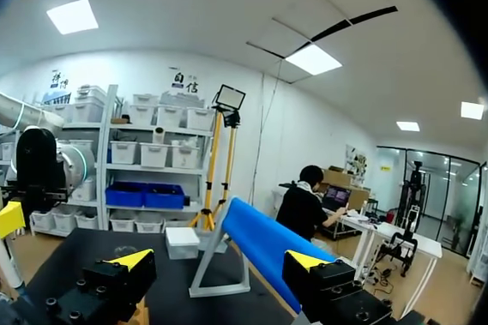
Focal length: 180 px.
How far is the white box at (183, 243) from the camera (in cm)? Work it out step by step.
True size ~ 10.8 cm
Opposite edges: (166, 243), (199, 243)
Size in pixels = 199 - 166 = 33 px
Distance = focal length * true size / size in pixels = 180 * 10.8 / 33 = 58.9 cm
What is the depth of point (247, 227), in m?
0.285
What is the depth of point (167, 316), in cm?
31.6
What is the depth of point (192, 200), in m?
2.437
